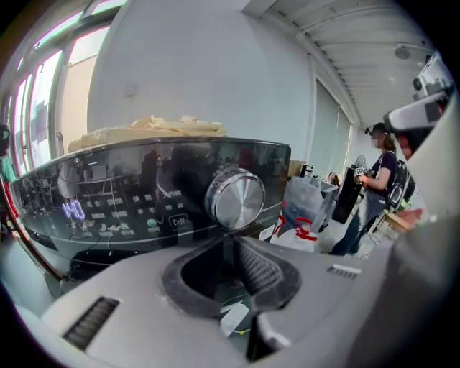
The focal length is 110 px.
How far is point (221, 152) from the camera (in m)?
0.11
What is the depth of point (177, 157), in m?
0.10
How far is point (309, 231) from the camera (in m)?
0.52
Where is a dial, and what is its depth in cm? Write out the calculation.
Location: (235, 200)
Opposite edges: (220, 225), (249, 172)
Size in the image = √((249 − 220)² + (225 − 172)²) = 60 px
Real size ≈ 6.3 cm
Depth = focal length × real size ÷ size in the image = 110 × 6.3 ÷ 60 = 11.6 cm
